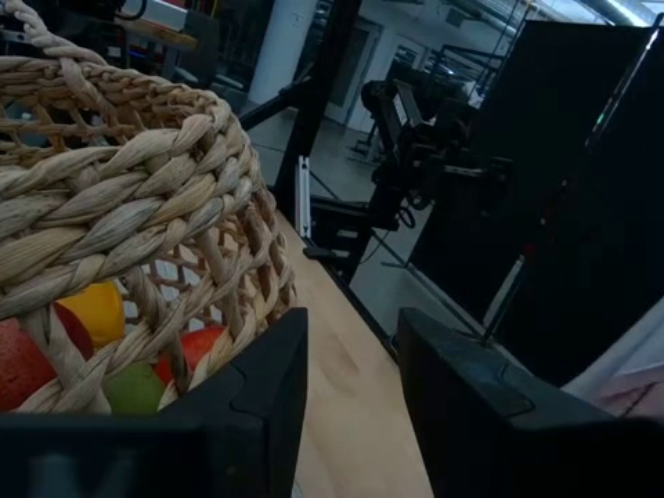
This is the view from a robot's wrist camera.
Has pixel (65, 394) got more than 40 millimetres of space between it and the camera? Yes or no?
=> yes
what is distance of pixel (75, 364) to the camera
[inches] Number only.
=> 4
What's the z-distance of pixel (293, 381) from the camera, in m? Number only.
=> 0.08
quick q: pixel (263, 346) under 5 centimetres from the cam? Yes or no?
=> no
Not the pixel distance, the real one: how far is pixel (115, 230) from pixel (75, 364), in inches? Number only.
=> 1
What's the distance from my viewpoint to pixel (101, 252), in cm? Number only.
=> 10
